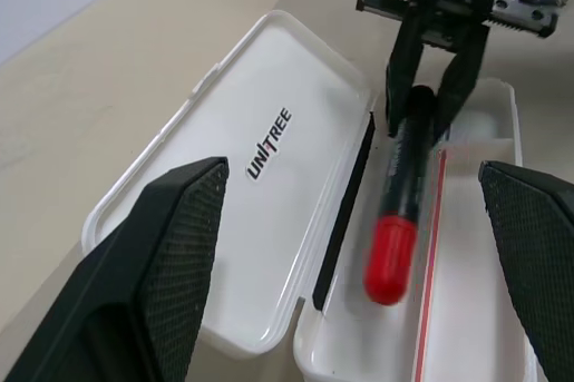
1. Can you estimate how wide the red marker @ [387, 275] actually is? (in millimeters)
16 mm
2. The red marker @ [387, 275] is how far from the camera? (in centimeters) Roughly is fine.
18 cm
